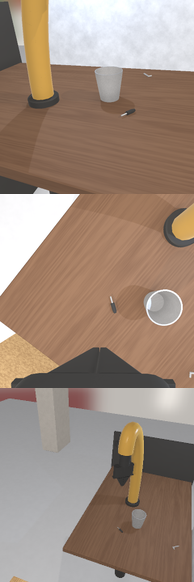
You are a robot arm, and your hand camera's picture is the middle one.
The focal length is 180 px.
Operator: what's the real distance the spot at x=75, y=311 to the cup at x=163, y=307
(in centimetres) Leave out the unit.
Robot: 23
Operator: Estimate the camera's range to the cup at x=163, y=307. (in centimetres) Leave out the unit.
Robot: 45
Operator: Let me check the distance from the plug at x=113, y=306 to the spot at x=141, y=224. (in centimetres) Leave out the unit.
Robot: 21
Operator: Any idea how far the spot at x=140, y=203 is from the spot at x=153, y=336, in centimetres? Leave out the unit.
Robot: 34
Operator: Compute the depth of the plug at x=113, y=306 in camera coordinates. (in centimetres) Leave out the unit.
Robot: 45
